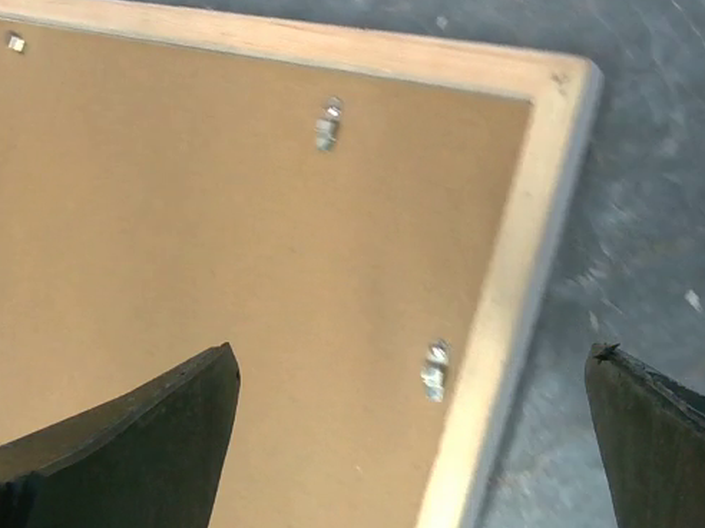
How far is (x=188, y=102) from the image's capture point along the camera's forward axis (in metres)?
0.323

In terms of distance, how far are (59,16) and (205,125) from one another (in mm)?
134

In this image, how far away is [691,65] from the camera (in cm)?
19.5

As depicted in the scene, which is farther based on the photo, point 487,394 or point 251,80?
point 251,80

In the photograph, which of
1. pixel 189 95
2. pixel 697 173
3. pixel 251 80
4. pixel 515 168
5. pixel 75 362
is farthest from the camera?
pixel 75 362

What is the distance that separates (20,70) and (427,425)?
1.095ft

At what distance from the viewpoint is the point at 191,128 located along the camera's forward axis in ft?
1.054

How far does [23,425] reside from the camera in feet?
1.282

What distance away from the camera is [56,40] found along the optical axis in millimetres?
381

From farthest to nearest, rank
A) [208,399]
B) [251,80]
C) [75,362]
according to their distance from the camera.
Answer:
[75,362]
[251,80]
[208,399]

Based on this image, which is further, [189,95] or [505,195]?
[189,95]

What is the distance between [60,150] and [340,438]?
243 mm

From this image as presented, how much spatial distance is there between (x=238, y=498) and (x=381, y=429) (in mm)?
89

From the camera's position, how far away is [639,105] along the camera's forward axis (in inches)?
8.03

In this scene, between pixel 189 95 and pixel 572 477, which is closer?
pixel 572 477

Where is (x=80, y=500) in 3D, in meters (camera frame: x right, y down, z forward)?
(-0.035, 0.031, 0.083)

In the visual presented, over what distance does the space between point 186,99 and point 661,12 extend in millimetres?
222

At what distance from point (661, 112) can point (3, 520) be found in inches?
8.19

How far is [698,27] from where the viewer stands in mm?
195

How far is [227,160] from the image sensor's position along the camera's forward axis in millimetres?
307

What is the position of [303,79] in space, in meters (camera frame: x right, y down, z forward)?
(-0.021, -0.082, 0.283)

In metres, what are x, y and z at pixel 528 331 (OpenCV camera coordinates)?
(0.065, 0.025, 0.222)

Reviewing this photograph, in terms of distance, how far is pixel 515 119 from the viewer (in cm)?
22.3
